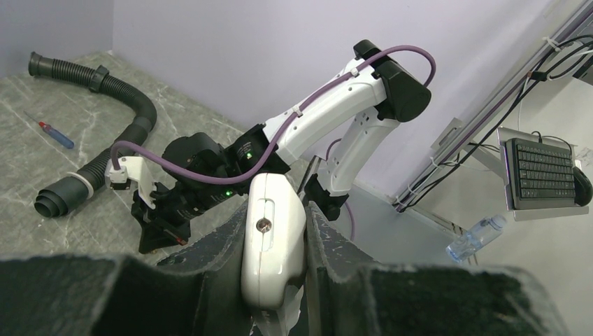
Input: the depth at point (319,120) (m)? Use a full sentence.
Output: Along the camera's viewing axis, point (319,120) is 0.434 m out.
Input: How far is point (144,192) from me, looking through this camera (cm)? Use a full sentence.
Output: Measured from the camera, point (144,192) is 42.0 cm away.
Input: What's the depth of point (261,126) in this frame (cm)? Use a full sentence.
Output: Looking through the camera, point (261,126) is about 45.7 cm away.
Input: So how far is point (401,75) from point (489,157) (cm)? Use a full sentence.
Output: The real-world distance between point (401,75) and point (489,157) is approximately 53.8 cm.
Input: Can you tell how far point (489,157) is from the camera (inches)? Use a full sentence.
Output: Point (489,157) appears at a camera distance of 30.9 in.
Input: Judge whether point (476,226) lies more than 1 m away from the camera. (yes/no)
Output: No
